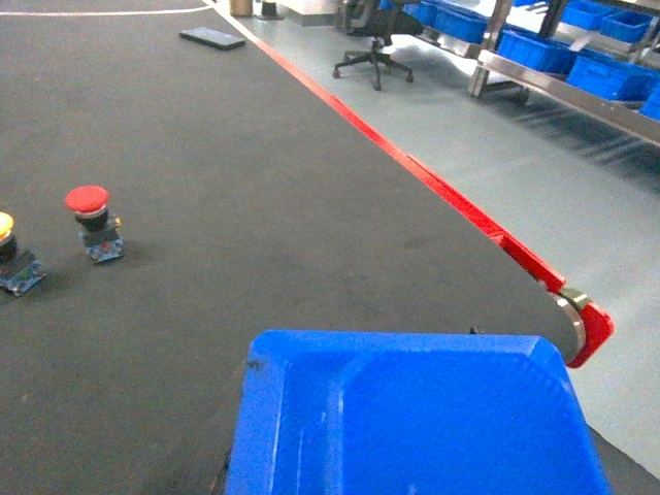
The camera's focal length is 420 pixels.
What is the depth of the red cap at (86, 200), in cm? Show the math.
Physical span ≈ 3.9 cm
Edge pixels: (65, 200), (107, 200)
Apparent span = 107 − 65 = 42 px
Distance from the camera = focal length × physical span / apparent span = 420 × 3.9 / 42 = 39.0 cm
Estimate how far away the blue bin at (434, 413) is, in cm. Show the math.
Physical span ≈ 5.3 cm
Edge pixels: (239, 413), (581, 413)
Apparent span = 581 − 239 = 342 px
Distance from the camera = focal length × physical span / apparent span = 420 × 5.3 / 342 = 6.5 cm
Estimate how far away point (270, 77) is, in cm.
94.0
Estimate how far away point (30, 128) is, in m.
0.671
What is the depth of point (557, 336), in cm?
46.3
